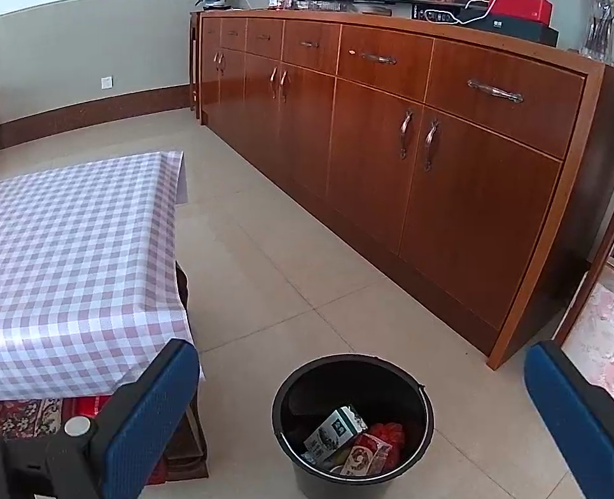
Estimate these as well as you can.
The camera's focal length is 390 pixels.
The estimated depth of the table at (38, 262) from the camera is 482 mm.
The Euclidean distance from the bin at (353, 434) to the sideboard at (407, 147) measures 716 mm.
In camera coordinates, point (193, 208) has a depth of 1553 mm.
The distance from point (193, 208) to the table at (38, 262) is 1089 mm.
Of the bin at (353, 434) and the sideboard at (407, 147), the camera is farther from the sideboard.
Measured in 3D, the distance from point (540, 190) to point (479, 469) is 603 mm.
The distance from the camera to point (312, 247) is 1355 mm.
